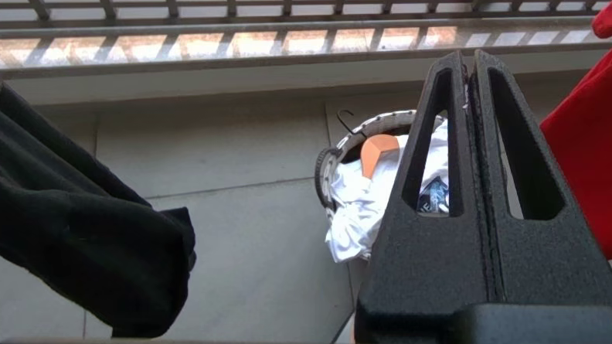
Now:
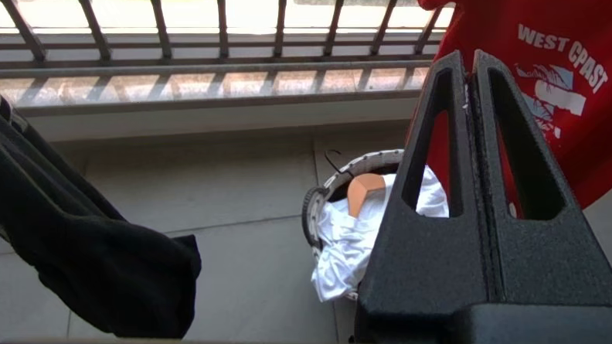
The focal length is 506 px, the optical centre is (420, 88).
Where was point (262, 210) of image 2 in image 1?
[274, 172]
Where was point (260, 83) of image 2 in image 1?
[270, 42]
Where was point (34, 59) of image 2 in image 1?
[38, 19]
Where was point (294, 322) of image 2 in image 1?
[310, 283]
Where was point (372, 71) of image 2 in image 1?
[384, 30]
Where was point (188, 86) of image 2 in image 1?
[196, 46]
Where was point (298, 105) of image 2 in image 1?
[309, 65]
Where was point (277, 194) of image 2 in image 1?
[289, 155]
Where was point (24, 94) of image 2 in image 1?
[30, 55]
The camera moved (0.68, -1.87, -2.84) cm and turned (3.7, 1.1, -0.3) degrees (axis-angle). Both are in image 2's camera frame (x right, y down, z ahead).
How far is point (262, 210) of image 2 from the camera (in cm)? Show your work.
Match in image 1: (274, 172)
Lens distortion: small
Corrected for the turn = (274, 172) rotated by (-3.7, -1.1, 0.3) degrees = (261, 206)
Parallax in y = 206 - 210 = -4 px, too small to triangulate
Depth ~ 135.8 cm
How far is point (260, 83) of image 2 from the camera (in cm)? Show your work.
Match in image 1: (270, 42)
Lens distortion: small
Corrected for the turn = (270, 42) rotated by (-3.7, -1.1, 0.3) degrees = (260, 74)
Parallax in y = 74 - 83 = -9 px, too small to triangulate
Depth ~ 126.9 cm
